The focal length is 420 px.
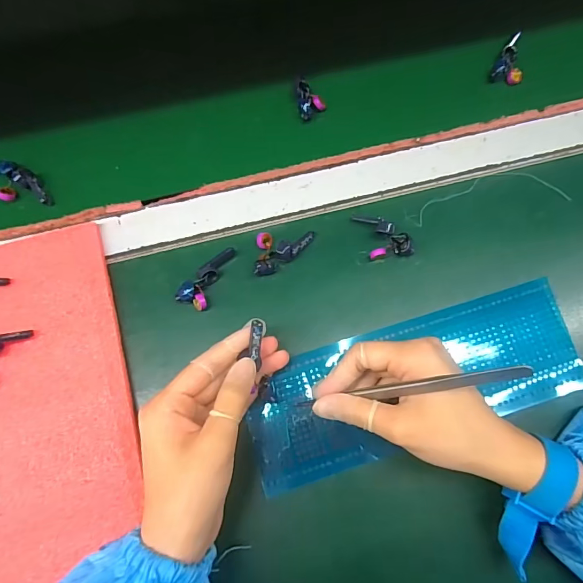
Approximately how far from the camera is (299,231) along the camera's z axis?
33.3cm

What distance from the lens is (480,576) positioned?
267 mm

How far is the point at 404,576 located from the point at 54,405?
0.258 metres

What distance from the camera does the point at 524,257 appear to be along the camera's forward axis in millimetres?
324

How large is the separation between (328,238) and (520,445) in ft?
0.629

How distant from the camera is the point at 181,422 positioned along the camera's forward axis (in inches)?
9.54

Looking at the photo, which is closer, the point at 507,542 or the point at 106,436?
the point at 507,542

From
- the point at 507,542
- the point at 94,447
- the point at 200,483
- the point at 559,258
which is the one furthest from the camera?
the point at 559,258

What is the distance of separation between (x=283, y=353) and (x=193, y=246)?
11.8 cm

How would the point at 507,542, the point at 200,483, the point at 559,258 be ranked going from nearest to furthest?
the point at 200,483, the point at 507,542, the point at 559,258

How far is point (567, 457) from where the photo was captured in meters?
0.237

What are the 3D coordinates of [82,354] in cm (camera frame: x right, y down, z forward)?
(-14.6, 4.4, 30.6)

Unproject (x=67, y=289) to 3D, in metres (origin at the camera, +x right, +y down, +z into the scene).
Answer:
(-0.163, -0.001, 0.320)

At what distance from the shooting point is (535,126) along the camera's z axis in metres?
0.348

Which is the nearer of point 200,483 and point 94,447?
point 200,483

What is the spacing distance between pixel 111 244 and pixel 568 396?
356 millimetres

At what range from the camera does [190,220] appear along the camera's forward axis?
340 millimetres

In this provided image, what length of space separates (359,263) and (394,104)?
37.3cm

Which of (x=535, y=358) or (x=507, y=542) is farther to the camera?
(x=535, y=358)

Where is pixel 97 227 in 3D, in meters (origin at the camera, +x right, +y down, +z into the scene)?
(-0.150, -0.050, 0.338)

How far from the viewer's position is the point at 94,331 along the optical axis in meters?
0.310

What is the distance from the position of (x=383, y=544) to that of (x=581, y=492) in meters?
0.124

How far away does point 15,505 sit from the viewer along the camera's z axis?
28.2cm
